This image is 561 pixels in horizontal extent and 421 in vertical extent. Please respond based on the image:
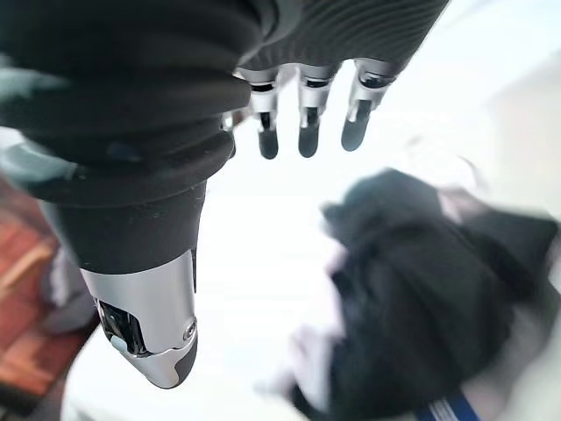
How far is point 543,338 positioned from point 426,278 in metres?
0.104

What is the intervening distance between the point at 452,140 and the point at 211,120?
18.94 inches

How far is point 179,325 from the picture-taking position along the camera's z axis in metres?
0.085

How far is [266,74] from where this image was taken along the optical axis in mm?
109

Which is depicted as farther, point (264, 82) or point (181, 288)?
point (264, 82)

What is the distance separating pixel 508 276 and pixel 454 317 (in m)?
0.062

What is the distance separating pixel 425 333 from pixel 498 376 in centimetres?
7.8

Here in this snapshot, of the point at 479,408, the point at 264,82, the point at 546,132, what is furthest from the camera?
the point at 546,132

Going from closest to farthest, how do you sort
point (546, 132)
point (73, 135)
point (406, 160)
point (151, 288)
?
point (73, 135), point (151, 288), point (546, 132), point (406, 160)

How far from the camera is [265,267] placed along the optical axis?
1.680 ft

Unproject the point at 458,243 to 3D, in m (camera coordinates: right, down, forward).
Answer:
(0.171, 0.018, 0.250)

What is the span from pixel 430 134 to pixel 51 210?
542 mm

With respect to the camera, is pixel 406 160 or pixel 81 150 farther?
pixel 406 160

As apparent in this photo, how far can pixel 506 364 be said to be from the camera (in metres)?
0.233

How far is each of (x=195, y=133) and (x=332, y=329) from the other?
25.1 cm

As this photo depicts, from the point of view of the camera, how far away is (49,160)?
0.054m

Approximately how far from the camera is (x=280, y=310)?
1.385 ft

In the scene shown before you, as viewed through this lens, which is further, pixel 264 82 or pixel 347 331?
pixel 347 331

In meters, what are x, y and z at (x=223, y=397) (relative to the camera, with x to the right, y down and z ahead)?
(-0.067, 0.258, 0.409)

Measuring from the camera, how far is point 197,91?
2.16 inches

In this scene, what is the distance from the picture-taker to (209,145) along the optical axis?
2.66 inches

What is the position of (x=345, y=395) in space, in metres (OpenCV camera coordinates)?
(0.070, 0.155, 0.250)

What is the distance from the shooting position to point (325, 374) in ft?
0.864
